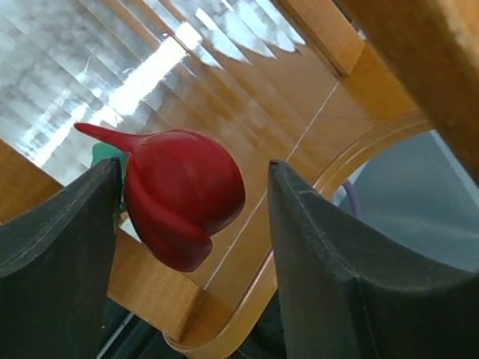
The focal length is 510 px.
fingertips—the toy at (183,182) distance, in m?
0.021 metres.
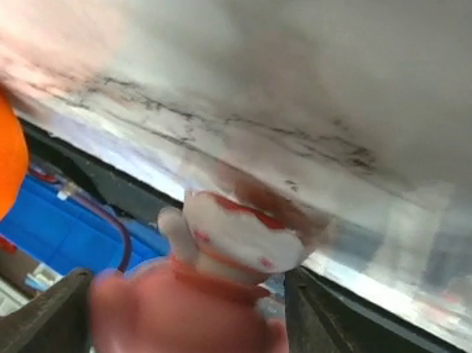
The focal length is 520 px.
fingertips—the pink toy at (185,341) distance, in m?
0.035 metres.
